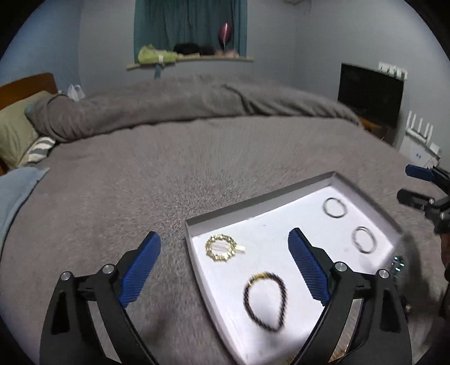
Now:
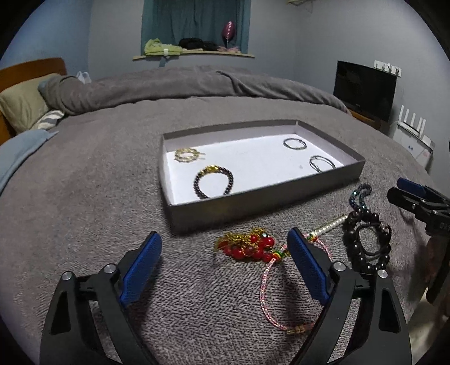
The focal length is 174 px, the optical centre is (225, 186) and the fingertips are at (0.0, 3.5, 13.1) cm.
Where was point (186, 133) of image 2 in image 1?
[214, 213]
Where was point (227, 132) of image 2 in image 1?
[261, 204]
